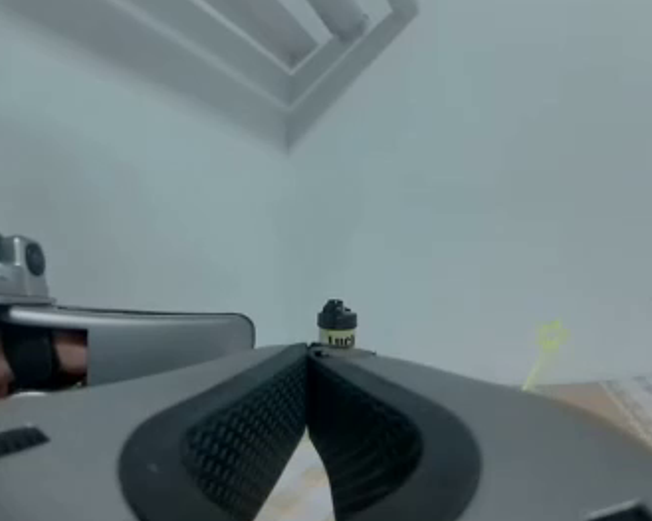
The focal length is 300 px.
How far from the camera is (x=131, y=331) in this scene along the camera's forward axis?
0.099m

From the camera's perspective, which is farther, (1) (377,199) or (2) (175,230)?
(1) (377,199)

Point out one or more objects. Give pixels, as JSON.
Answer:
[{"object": "yellow star stick", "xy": [543, 343]}]

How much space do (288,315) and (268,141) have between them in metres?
0.592

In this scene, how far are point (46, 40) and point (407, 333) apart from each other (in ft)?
3.617

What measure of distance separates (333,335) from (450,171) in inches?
20.37

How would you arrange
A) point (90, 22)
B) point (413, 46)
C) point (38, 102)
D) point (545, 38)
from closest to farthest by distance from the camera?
point (38, 102), point (90, 22), point (545, 38), point (413, 46)

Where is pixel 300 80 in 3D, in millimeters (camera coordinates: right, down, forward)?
(-95, -691, 1013)

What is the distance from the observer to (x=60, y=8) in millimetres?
361

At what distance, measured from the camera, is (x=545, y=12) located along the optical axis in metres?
0.584

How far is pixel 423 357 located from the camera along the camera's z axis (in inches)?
30.53

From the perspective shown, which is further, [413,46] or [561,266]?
[413,46]

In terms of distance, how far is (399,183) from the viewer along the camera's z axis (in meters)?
0.821

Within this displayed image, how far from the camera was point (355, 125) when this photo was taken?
2.934ft

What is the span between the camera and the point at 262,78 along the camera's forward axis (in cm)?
92.4

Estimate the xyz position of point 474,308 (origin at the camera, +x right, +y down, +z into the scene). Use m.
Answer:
(0.366, 0.126, 0.719)

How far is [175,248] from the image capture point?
684 millimetres

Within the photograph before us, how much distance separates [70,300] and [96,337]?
570mm
